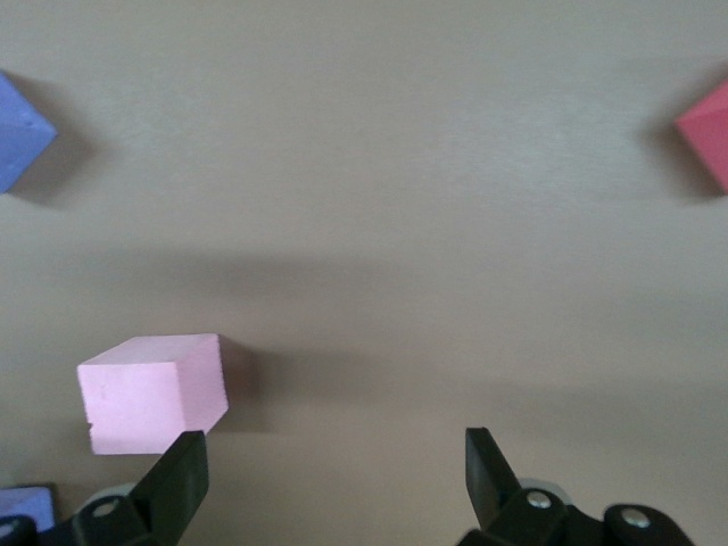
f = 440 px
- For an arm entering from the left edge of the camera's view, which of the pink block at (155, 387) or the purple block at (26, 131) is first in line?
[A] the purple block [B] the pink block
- [A] the purple block
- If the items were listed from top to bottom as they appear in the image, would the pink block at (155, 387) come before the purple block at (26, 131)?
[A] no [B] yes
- [A] no
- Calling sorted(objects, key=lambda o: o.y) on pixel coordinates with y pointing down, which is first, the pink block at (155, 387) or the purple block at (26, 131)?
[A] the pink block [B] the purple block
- [B] the purple block
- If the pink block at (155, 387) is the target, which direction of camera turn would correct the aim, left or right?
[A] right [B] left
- [B] left
